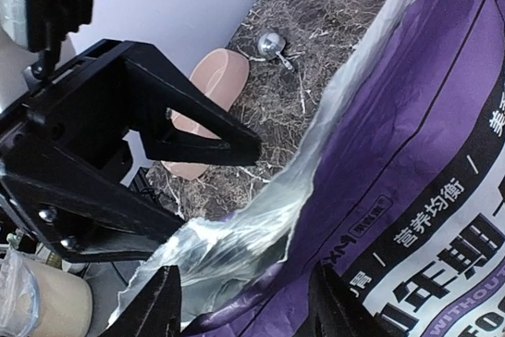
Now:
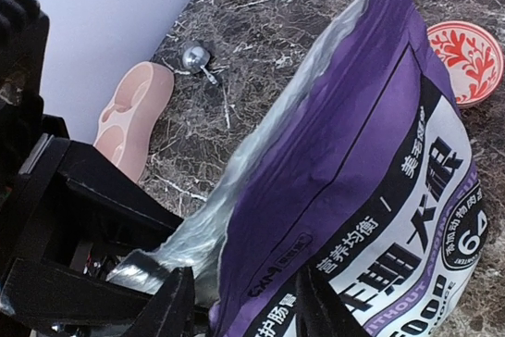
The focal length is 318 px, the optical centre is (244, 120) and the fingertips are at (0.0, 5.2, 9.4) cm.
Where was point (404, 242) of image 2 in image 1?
[490, 213]
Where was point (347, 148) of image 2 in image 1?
[432, 96]
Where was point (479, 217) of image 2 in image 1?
out of view
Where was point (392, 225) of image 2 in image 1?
[479, 191]
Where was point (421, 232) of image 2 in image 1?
out of view
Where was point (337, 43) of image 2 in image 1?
out of view
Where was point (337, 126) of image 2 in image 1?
[422, 70]
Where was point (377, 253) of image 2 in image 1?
[461, 224]
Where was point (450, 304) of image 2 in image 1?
out of view
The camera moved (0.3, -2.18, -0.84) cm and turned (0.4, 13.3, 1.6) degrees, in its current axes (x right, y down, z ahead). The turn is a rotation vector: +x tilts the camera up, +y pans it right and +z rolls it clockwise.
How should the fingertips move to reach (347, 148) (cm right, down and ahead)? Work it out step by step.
Same point in image 1: (432, 96)
Lens distortion: too large to triangulate
Estimated depth ~ 11.4 cm
Right of the camera ~ 3.9 cm
Down from the camera ~ 1.1 cm
From the fingertips = (right, down, depth) - fingertips = (3.9, 1.1, 11.4) - (0.0, 5.2, 9.4) = (3.9, -4.1, 2.0) cm
Between the fingers? no
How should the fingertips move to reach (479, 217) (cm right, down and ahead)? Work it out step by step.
Same point in image 1: out of view, so can't triangulate
Estimated depth ~ 15.4 cm
Right of the camera ~ 14.7 cm
Down from the camera ~ 6.0 cm
From the fingertips = (right, down, depth) - fingertips = (14.7, 6.0, 15.4) - (0.0, 5.2, 9.4) = (14.7, 0.8, 6.0) cm
Between the fingers? no
